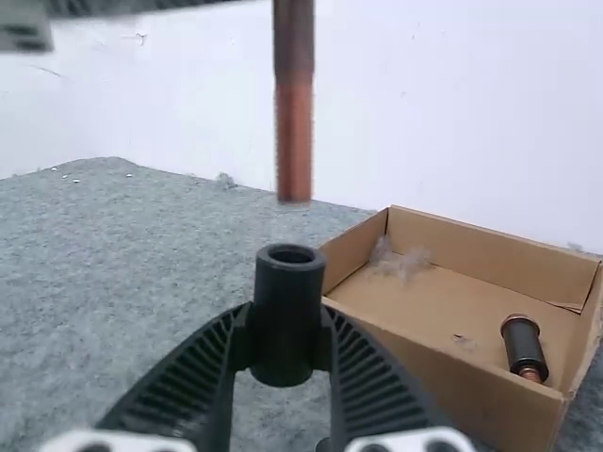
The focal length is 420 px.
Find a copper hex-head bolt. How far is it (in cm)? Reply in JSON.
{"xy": [520, 331], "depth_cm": 23.6}
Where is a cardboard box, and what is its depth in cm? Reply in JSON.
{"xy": [438, 319], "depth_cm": 28.2}
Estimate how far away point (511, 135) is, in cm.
39.0
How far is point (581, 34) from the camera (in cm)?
34.0
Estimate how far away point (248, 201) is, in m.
0.508
